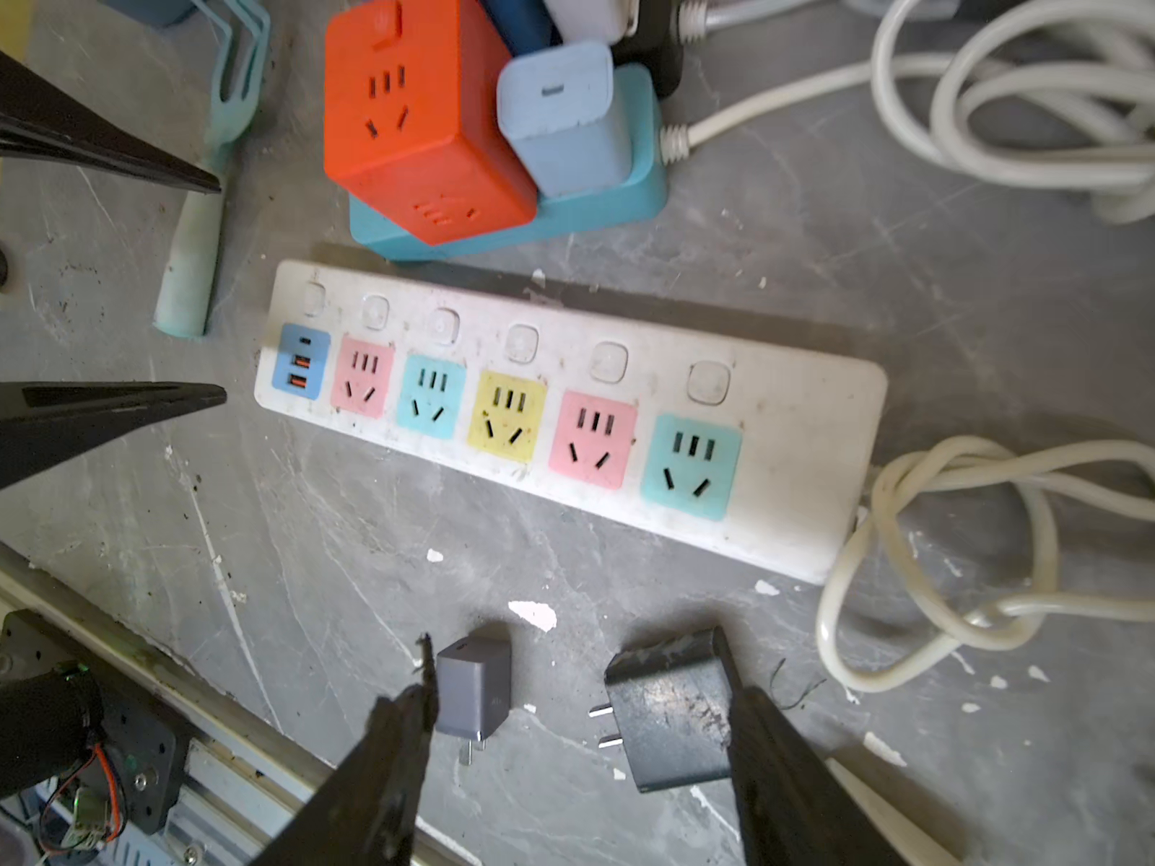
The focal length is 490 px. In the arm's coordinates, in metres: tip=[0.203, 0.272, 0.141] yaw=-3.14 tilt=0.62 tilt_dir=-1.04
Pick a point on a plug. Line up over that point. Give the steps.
Plug: pixel (671, 683)
Spot straight below the gripper: (672, 575)
Error right in the picture ≈ 0.004 m
Error up in the picture ≈ -0.034 m
Picture right, in the arm's axes = (cos(yaw), sin(yaw)) = (cos(-3.14), sin(-3.14)) = (-1.000, -0.002)
Picture up, in the arm's axes = (-sin(yaw), cos(yaw)) = (0.002, -1.000)
Move = error right × picture right + error up × picture up = 0.004 × (-1.000, -0.002) + (-0.034) × (0.002, -1.000) = (-0.004, 0.034) m
Goal = tip + move = (0.203, 0.272) + (-0.004, 0.034) = (0.199, 0.306) m
Length of the move = √((-0.004)² + 0.034²) = 0.034 m
Lined up already (within 0.02 m)? 0.034 ≥ 0.02, so no
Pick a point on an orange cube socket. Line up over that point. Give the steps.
Orange cube socket: pixel (416, 151)
Spot straight below the gripper: (672, 575)
Error right in the picture ≈ -0.071 m
Error up in the picture ≈ 0.144 m
Picture right, in the arm's axes = (cos(yaw), sin(yaw)) = (cos(-3.14), sin(-3.14)) = (-1.000, -0.002)
Picture up, in the arm's axes = (-sin(yaw), cos(yaw)) = (0.002, -1.000)
Move = error right × picture right + error up × picture up = -0.071 × (-1.000, -0.002) + 0.144 × (0.002, -1.000) = (0.071, -0.144) m
Goal = tip + move = (0.203, 0.272) + (0.071, -0.144) = (0.274, 0.128) m
Length of the move = √(0.071² + (-0.144)²) = 0.161 m
Lined up already (within 0.02 m)? 0.161 ≥ 0.02, so no
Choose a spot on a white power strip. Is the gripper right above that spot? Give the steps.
White power strip: pixel (700, 437)
Spot straight below the gripper: (672, 575)
Error right in the picture ≈ 0.016 m
Error up in the picture ≈ 0.057 m
Picture right, in the arm's axes = (cos(yaw), sin(yaw)) = (cos(-3.14), sin(-3.14)) = (-1.000, -0.002)
Picture up, in the arm's axes = (-sin(yaw), cos(yaw)) = (0.002, -1.000)
Move = error right × picture right + error up × picture up = 0.016 × (-1.000, -0.002) + 0.057 × (0.002, -1.000) = (-0.016, -0.057) m
Goal = tip + move = (0.203, 0.272) + (-0.016, -0.057) = (0.187, 0.215) m
Length of the move = √((-0.016)² + (-0.057)²) = 0.059 m
Lined up (within 0.02 m)? 0.059 ≥ 0.02, so no
